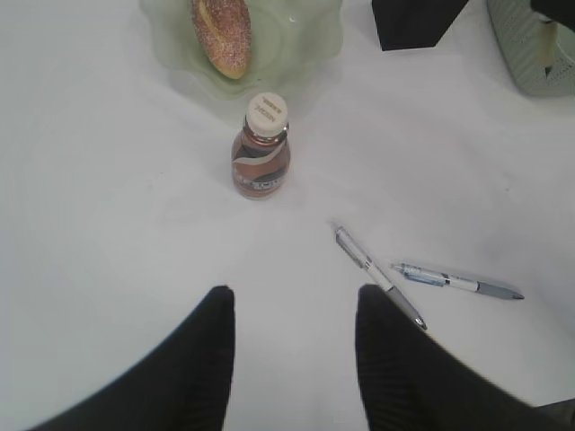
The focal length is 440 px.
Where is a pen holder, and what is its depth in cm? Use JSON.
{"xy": [516, 22], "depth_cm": 52.2}
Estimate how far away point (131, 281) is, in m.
0.448
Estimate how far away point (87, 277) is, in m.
0.444
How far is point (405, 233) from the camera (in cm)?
49.3
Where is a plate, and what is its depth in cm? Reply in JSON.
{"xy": [298, 33], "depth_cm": 53.8}
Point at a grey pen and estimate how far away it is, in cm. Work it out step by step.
Location: (344, 238)
Edges: (334, 229), (426, 328)
Apparent span = √((426 - 334)² + (328 - 229)²) = 135 px
Physical span ≈ 14.0 cm
Distance from the camera = focal length · physical span / apparent span = 440 · 14.0 / 135 = 45.6 cm
